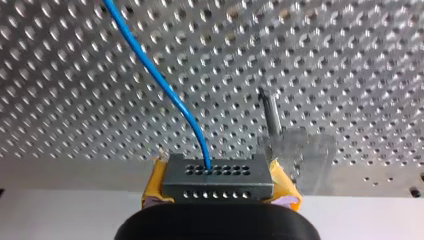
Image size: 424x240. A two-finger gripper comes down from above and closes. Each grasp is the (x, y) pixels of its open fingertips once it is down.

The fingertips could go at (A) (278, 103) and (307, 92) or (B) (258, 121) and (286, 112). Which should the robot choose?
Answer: B

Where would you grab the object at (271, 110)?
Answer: [[253, 115], [288, 109]]

